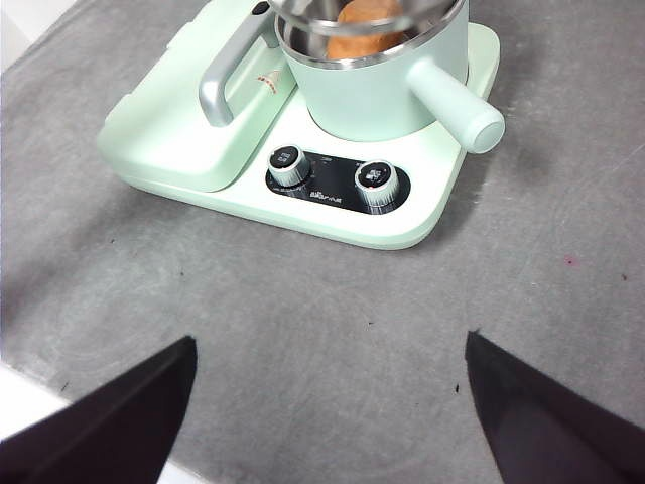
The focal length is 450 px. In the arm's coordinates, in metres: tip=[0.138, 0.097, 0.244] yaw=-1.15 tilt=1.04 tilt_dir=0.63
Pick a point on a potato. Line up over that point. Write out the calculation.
Potato: pixel (353, 47)
Where the gripper would land: below the picture
Offset right in the picture ≈ -0.010 m
Offset up in the picture ≈ 0.267 m
Picture right, in the arm's axes = (cos(yaw), sin(yaw)) = (cos(-1.15), sin(-1.15)) = (0.408, -0.913)
Picture up, in the arm's axes = (-sin(yaw), cos(yaw)) = (0.913, 0.408)
Move = offset right × picture right + offset up × picture up = -0.010 × (0.408, -0.913) + 0.267 × (0.913, 0.408) = (0.240, 0.118) m
Target = tip + move = (0.138, 0.097) + (0.240, 0.118) = (0.378, 0.215) m
Distance to move = √(0.240² + 0.118²) = 0.267 m
Lined up to begin with (within 0.02 m)? 0.267 ≥ 0.02, so no
